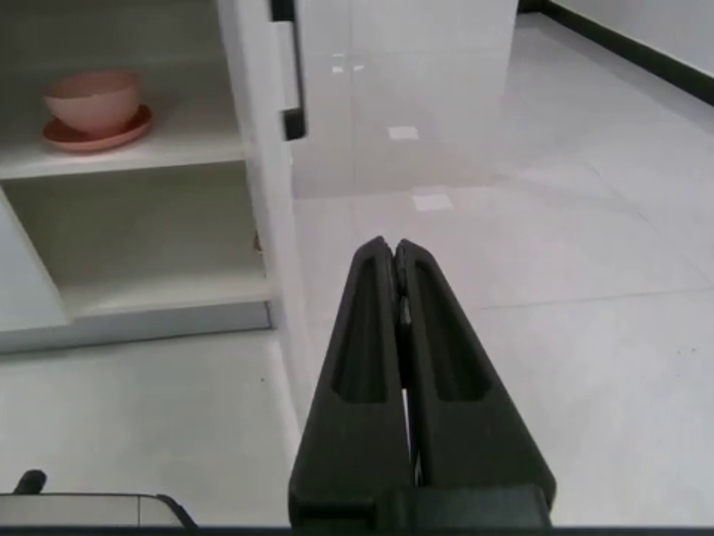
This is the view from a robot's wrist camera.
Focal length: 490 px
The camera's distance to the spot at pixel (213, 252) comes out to 99.2 cm.
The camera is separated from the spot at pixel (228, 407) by 86.4 cm.
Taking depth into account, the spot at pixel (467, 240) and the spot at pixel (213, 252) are 60.8 cm apart.
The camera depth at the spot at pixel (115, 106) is 73.8 cm.
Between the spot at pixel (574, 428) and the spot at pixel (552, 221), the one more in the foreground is the spot at pixel (574, 428).
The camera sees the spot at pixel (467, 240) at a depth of 120.5 cm.
